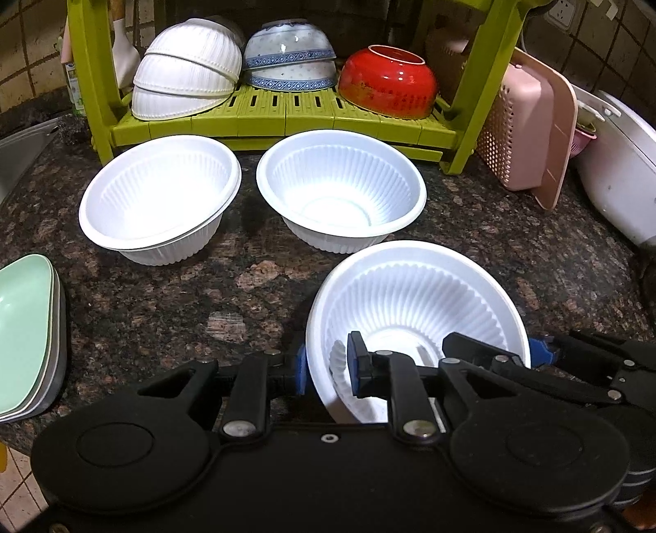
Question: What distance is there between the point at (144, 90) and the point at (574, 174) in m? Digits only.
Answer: 0.722

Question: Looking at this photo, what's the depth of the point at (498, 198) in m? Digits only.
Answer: 0.335

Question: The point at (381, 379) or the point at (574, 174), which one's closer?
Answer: point at (381, 379)

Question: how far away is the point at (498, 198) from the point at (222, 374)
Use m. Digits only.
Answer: 0.366

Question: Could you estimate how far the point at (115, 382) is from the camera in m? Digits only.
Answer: 0.155

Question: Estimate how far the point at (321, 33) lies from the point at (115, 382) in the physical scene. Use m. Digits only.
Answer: 0.410

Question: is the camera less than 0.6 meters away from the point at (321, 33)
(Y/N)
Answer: Y

